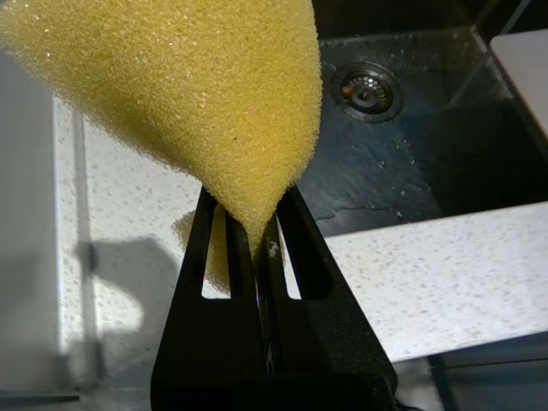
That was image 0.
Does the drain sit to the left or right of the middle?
right
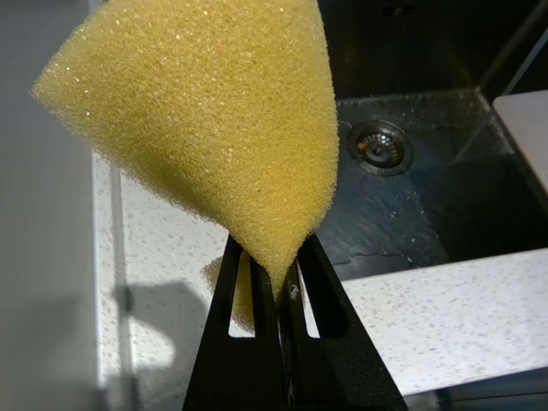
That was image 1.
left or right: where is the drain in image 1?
right
